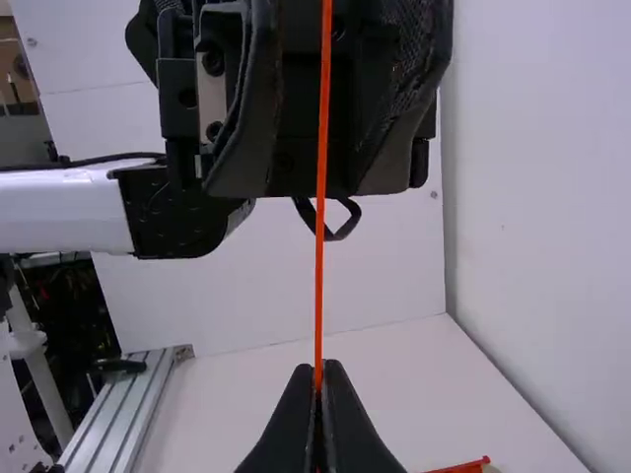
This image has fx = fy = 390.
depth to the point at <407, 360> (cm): 80.2
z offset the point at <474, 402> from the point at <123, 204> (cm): 44.7
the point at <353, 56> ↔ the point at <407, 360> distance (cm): 77.5
